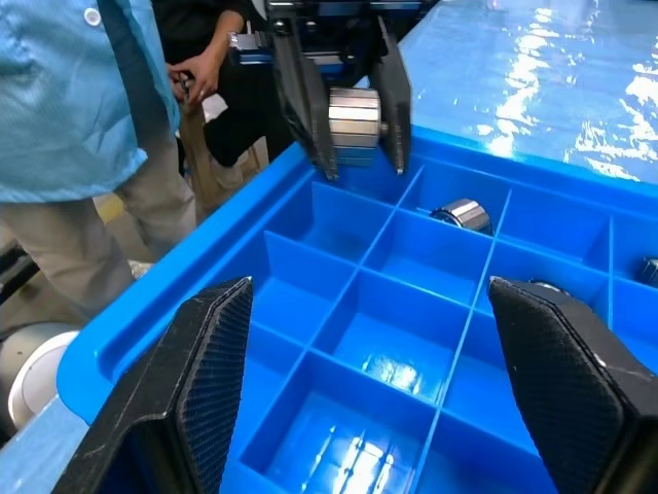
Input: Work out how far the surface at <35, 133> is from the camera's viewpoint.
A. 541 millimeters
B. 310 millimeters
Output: A
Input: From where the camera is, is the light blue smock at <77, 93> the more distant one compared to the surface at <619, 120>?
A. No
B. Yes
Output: B
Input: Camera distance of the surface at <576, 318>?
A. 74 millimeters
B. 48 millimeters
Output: A
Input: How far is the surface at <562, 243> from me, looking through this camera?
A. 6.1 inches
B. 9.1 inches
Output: B
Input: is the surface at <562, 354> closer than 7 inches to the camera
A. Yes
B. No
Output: A
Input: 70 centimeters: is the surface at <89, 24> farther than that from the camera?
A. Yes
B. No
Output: B
